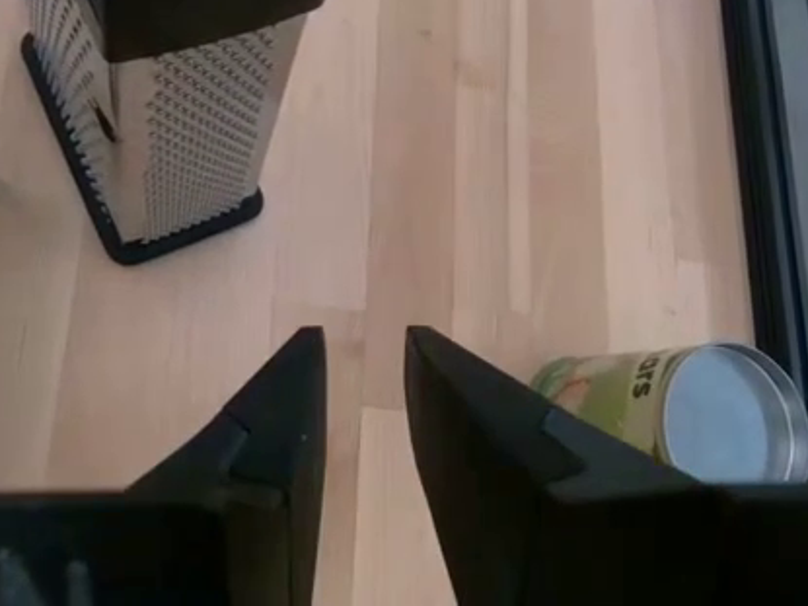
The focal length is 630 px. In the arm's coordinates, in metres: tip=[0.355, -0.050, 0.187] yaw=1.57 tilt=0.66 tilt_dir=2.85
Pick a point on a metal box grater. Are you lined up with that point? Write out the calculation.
Metal box grater: at (162, 106)
Where the gripper would land if lowered straight down: (242, 404)
Gap right in the image ~ -0.041 m
Gap up in the image ~ 0.074 m
Image right, in the arm's axes = (cos(yaw), sin(yaw)) = (cos(1.57), sin(1.57)) = (0.001, 1.000)
Image up, in the arm's axes = (-sin(yaw), cos(yaw)) = (-1.000, 0.001)
Move = gap right * image right + gap up * image up = -0.041 * (0.001, 1.000) + 0.074 * (-1.000, 0.001) = (-0.074, -0.041) m
New position = tip + move = (0.355, -0.050) + (-0.074, -0.041) = (0.281, -0.091) m
Length of the move = sqrt((-0.074)**2 + (-0.041)**2) = 0.085 m
Lined up (within 0.02 m)? 0.085 >= 0.02, so no
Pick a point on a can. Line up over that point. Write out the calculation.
Can: at (697, 404)
Where the gripper would land if lowered straight down: (242, 404)
Gap right in the image ~ 0.166 m
Gap up in the image ~ -0.001 m
Image right, in the arm's axes = (cos(yaw), sin(yaw)) = (cos(1.57), sin(1.57)) = (0.001, 1.000)
Image up, in the arm's axes = (-sin(yaw), cos(yaw)) = (-1.000, 0.001)
Move = gap right * image right + gap up * image up = 0.166 * (0.001, 1.000) + (-0.001) * (-1.000, 0.001) = (0.001, 0.166) m
New position = tip + move = (0.355, -0.050) + (0.001, 0.166) = (0.356, 0.116) m
Length of the move = sqrt(0.001**2 + 0.166**2) = 0.166 m
Already lined up (within 0.02 m)? 0.166 >= 0.02, so no
